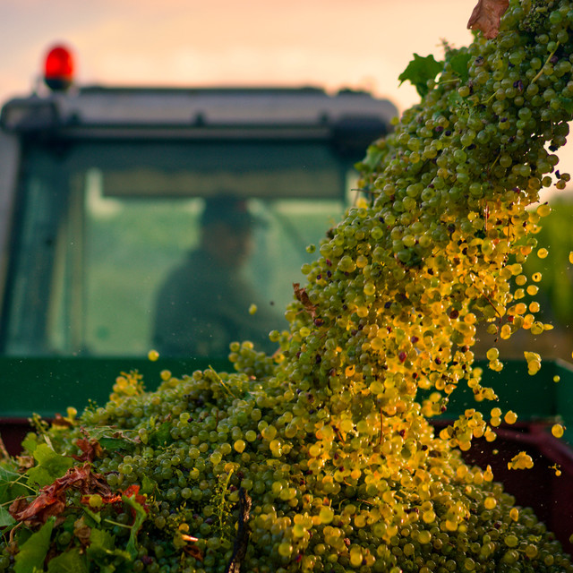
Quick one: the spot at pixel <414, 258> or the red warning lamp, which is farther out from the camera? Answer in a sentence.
I'd go with the red warning lamp.
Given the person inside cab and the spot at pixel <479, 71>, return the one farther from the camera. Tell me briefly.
Looks like the person inside cab.
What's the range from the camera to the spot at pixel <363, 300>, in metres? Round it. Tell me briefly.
1.8 meters from the camera.
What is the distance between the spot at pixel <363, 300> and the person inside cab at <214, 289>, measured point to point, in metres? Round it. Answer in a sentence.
It comes to 1.7 meters.
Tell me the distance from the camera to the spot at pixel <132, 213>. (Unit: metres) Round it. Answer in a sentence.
It's 3.6 meters away.
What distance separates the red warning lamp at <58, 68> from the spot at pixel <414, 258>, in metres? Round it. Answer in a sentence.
It's about 2.5 meters.
